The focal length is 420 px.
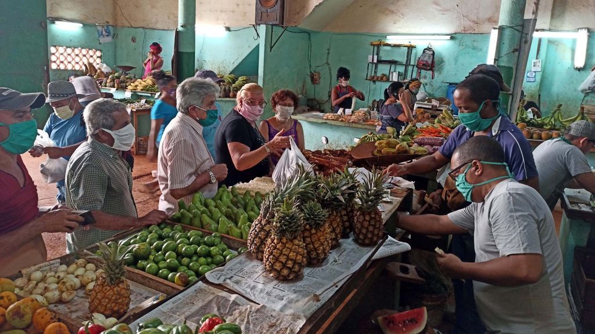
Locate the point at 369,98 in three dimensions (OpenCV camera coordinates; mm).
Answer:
(2138, -2035, 12523)

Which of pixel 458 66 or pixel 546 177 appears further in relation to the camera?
pixel 458 66

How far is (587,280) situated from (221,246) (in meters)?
3.44

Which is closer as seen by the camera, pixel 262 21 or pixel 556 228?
pixel 556 228

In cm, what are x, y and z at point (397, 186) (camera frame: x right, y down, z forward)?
(95, 19, 404)

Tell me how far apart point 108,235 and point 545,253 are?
279 cm

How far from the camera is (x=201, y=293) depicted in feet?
6.54

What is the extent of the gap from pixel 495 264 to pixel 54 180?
408 cm

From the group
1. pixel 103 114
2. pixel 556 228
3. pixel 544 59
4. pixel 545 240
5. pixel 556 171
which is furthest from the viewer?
pixel 544 59

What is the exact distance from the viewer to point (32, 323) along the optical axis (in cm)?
178

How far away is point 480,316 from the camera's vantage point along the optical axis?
263 cm

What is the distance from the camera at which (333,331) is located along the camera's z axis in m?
2.03

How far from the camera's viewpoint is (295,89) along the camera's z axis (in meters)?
12.6

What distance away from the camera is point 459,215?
3041 millimetres

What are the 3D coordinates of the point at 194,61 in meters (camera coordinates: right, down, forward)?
(-2.41, -2.46, 9.88)

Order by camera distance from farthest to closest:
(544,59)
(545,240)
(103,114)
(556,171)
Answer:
(544,59) > (556,171) > (103,114) > (545,240)

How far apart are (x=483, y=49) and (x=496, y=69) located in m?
5.97

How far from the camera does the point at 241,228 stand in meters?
2.78

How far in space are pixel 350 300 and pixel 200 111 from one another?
6.77 ft

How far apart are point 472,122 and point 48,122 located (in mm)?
4479

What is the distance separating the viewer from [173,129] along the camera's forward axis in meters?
3.38

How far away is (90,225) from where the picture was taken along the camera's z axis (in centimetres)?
279

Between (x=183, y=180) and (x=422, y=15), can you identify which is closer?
(x=183, y=180)
